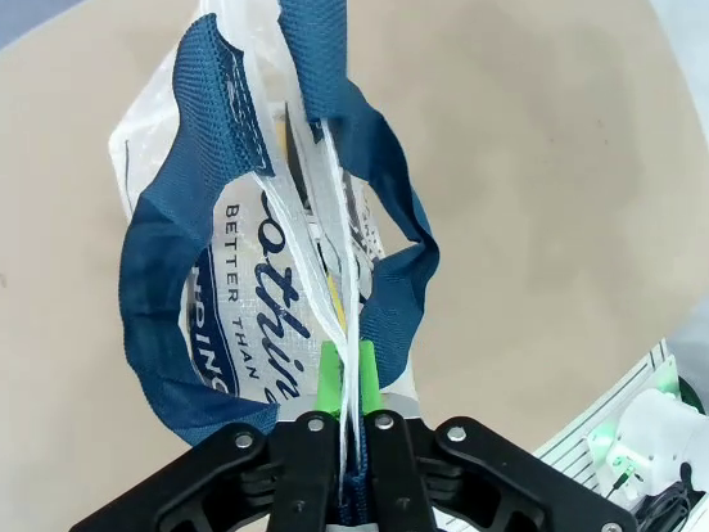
Could you estimate how far pixel (x=406, y=524) is from the camera? Measure in centimeters. Format: JSON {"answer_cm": 7.6}
Tell me if pixel (x=429, y=197) is beyond 20 cm from the camera. Format: JSON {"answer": true}
Need the closer of pixel (x=576, y=274) and pixel (x=90, y=360) to the camera. Format: JSON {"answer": "pixel (x=90, y=360)"}
what is the distance from camera to pixel (x=397, y=77) minus the distance to pixel (x=61, y=287)
Measure in centimeters. Format: JSON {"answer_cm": 6.9}
Looking at this photo, what's the depth of pixel (x=171, y=499)? Measure in centimeters. Format: JSON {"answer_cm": 8.4}
How far from pixel (x=429, y=197) is pixel (x=576, y=274)? Measure in centimeters. Format: JSON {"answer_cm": 18.5}
